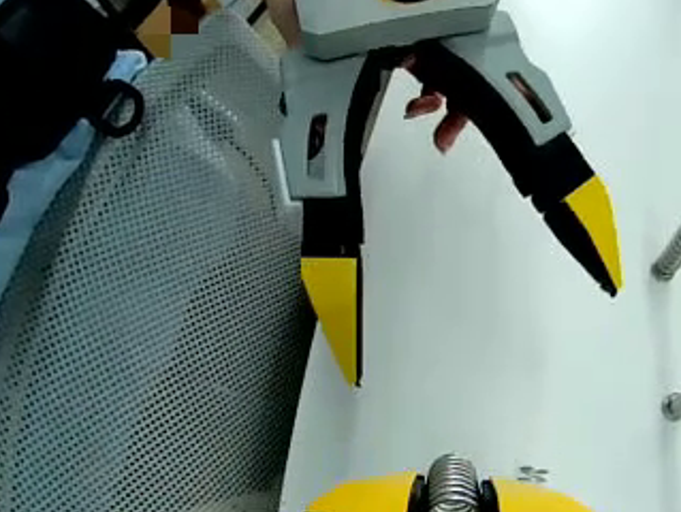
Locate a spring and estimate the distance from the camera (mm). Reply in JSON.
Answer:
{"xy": [451, 496], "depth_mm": 96}

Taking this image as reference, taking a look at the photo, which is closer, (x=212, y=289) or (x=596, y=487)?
(x=596, y=487)

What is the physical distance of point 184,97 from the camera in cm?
25.1

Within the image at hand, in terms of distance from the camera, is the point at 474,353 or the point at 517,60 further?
the point at 474,353

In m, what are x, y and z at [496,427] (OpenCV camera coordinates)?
(0.082, 0.095, 0.224)

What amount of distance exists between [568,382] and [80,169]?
0.967ft

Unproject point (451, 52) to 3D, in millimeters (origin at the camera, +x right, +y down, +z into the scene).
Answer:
(41, -82, 165)

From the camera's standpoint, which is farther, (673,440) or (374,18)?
(673,440)

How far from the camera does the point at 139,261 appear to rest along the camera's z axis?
0.785ft

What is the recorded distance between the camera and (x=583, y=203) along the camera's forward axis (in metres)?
0.158

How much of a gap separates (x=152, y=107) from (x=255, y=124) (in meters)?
0.072

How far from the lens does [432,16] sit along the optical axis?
0.143 m

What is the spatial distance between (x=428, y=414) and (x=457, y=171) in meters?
0.171

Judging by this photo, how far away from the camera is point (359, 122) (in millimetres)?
173

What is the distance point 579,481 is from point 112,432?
10.04 inches

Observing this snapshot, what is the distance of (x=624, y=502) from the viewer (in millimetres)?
182

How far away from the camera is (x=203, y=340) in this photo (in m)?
0.260

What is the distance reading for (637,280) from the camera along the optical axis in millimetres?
241
